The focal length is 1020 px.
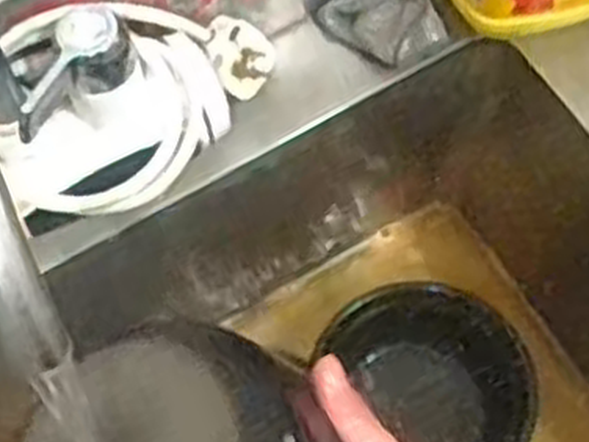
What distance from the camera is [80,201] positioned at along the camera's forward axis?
543 millimetres

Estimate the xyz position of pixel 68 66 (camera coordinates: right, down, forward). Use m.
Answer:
(-0.111, -0.076, 0.497)

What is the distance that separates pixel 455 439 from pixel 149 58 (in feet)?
1.339

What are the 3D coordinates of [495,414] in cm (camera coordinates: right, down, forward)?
(15.6, 15.0, 78.9)

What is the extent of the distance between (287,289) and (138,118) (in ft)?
1.235

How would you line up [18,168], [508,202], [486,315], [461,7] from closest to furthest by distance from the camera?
[18,168], [461,7], [486,315], [508,202]

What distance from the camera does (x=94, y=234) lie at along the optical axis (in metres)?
0.627

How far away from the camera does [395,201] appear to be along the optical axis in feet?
2.918

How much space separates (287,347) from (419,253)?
144 millimetres

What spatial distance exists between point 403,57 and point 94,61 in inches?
9.28

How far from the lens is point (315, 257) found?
901 mm

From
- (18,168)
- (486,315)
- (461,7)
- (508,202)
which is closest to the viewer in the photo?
(18,168)

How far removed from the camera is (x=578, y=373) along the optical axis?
2.785 feet

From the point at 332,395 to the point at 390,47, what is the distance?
282 millimetres

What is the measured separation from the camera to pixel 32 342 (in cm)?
33.6

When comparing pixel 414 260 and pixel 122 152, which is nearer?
pixel 122 152

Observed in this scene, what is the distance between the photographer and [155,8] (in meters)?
0.573

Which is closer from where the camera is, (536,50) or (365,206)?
(536,50)

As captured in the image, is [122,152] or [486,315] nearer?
[122,152]

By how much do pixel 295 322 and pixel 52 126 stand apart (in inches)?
16.02

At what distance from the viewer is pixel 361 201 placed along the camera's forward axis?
889mm

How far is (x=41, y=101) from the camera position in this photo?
0.488 meters

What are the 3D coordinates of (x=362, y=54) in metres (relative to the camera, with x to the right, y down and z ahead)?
(0.045, -0.111, 0.675)
